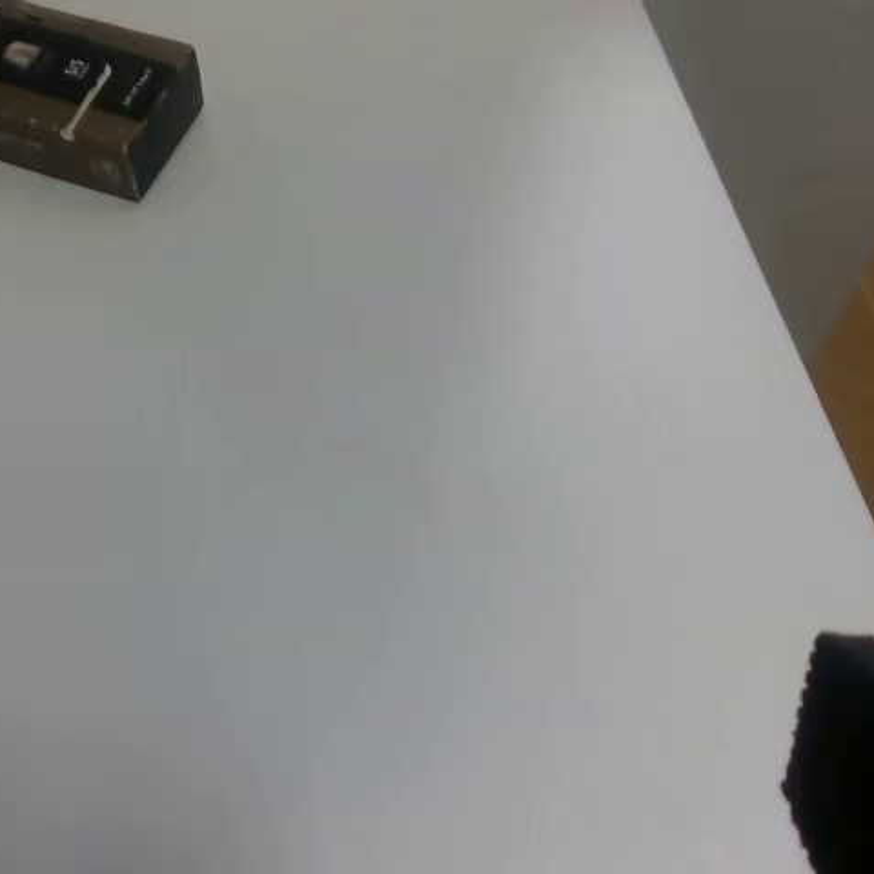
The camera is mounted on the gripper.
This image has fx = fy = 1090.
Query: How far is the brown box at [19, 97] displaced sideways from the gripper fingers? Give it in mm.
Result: left: 139
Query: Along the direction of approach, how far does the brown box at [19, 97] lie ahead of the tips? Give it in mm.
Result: 401
